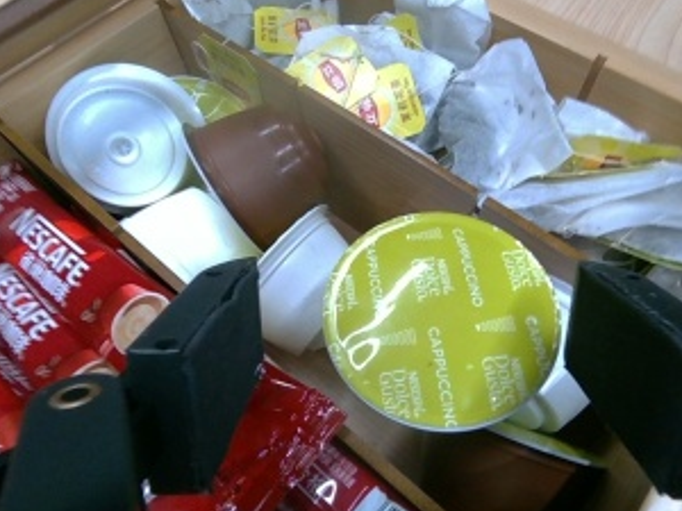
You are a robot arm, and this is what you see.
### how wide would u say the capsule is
In reality, the capsule is 2.0 in wide.

